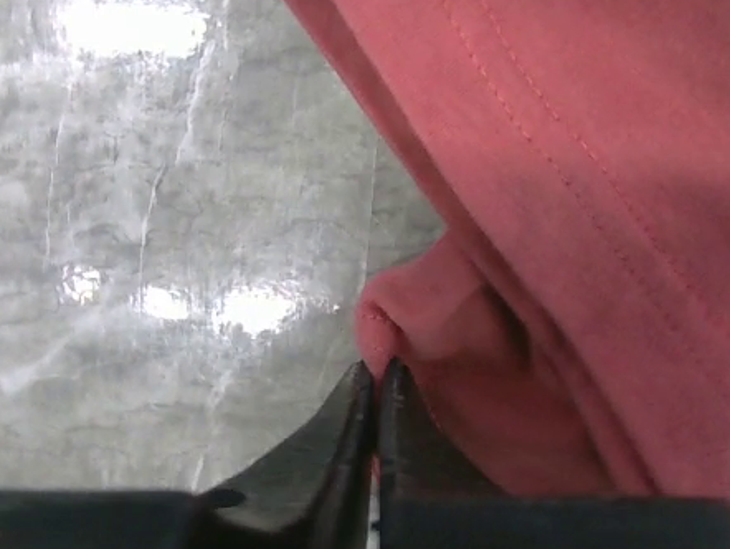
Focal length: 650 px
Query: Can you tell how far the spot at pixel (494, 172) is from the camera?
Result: Roughly 12.9 cm.
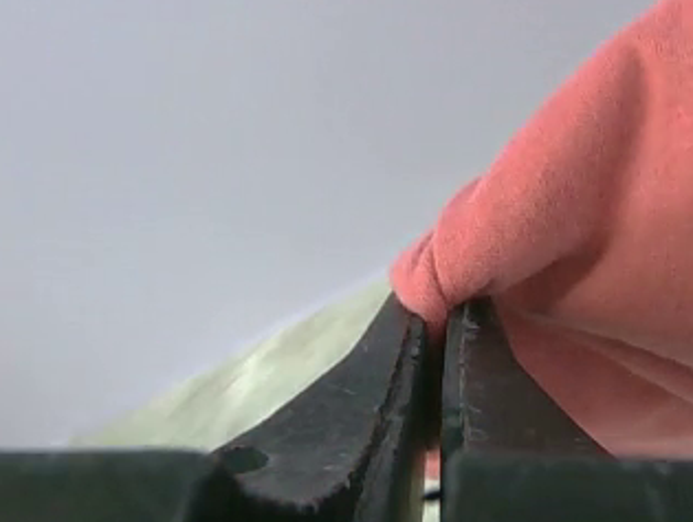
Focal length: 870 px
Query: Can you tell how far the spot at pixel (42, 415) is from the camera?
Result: Roughly 83.3 cm.
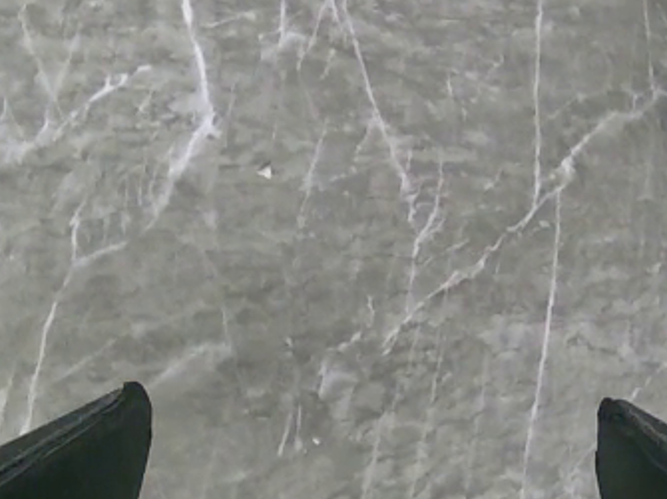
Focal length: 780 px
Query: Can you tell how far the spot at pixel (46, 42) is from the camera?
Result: Roughly 44.1 cm.
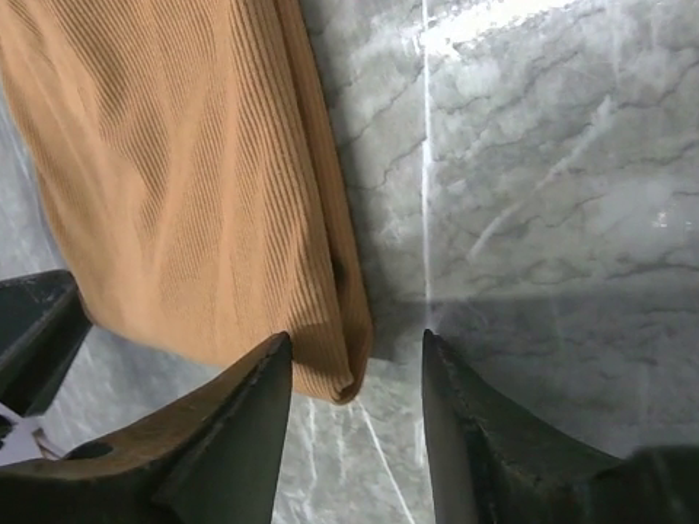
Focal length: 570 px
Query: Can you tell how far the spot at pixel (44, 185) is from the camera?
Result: Roughly 25.8 cm.
